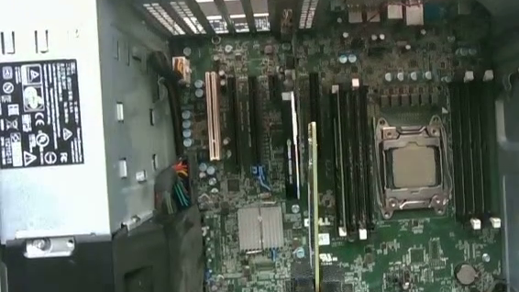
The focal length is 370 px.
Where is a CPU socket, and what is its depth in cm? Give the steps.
Location: (413, 155)
Opposite edges: (409, 126), (416, 209)
Size in the image = sqrt((416 - 409)^2 + (209 - 126)^2) = 83 px
Actual size ≈ 8.4 cm
Distance = focal length * actual size / size in the image = 370 * 8.4 / 83 = 37.4 cm
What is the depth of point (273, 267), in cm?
37.1
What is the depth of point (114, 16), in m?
0.244
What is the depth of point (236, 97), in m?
0.360
